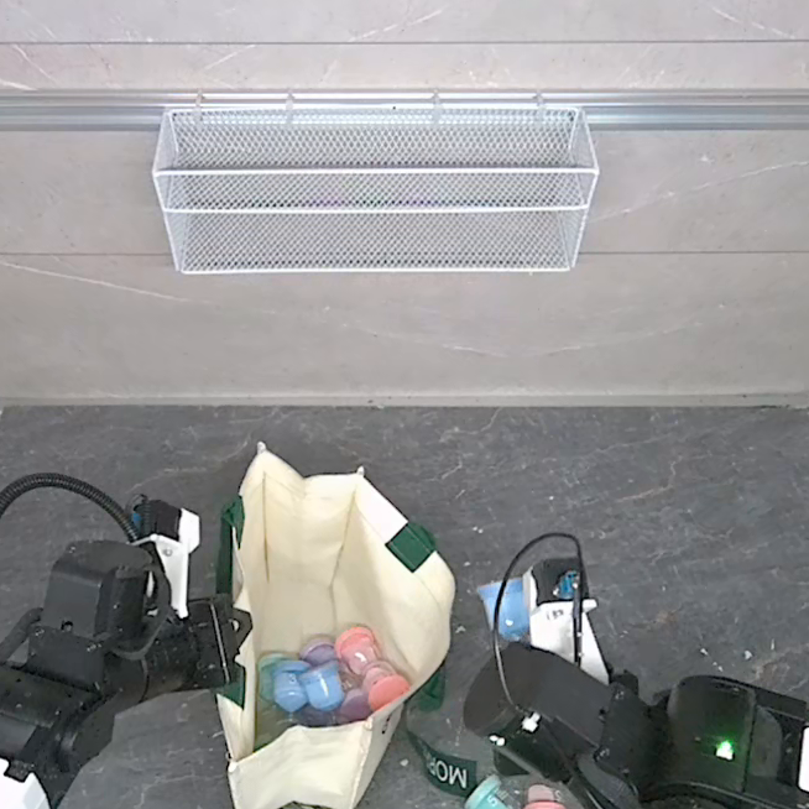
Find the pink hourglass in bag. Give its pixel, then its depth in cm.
(359, 650), 91.5 cm
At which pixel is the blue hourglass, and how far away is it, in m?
(324, 685), 0.864 m
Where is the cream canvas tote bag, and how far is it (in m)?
(321, 552), 0.962 m
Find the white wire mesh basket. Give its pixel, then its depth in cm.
(505, 198), 90.3 cm
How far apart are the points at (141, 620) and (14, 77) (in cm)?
62.9
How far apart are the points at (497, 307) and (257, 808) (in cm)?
70.2
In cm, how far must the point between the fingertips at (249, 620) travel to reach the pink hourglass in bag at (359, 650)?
17.4
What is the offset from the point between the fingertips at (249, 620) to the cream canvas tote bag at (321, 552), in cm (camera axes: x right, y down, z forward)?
5.3, -4.4, 18.4
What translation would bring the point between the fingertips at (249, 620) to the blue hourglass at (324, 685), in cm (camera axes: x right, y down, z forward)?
6.2, 7.6, 8.6
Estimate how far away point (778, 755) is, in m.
0.46
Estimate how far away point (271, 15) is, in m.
0.88
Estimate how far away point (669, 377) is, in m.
1.25
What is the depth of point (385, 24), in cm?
88.3
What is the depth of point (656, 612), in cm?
103.1
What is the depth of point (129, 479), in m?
1.16
